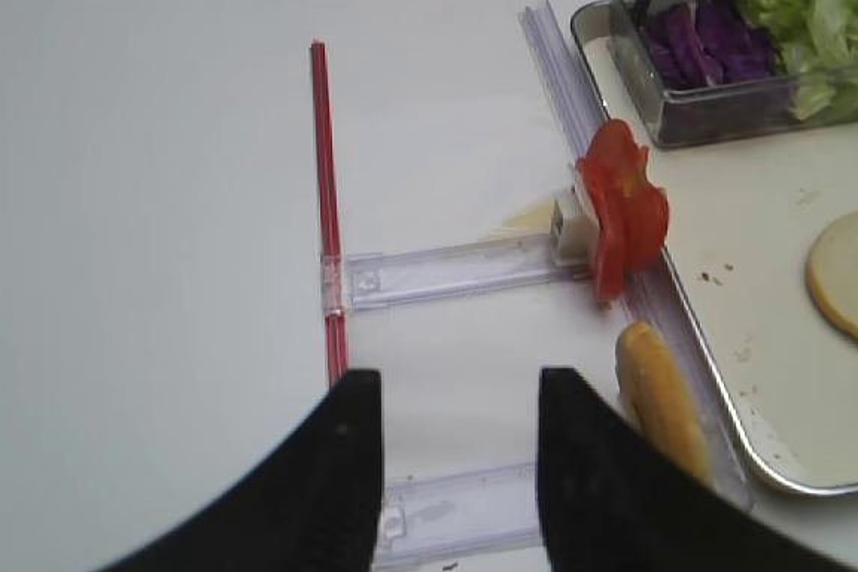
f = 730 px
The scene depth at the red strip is 40 centimetres.
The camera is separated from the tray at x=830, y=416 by 36 centimetres.
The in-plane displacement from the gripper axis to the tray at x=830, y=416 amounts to 19 centimetres right and 14 centimetres down.
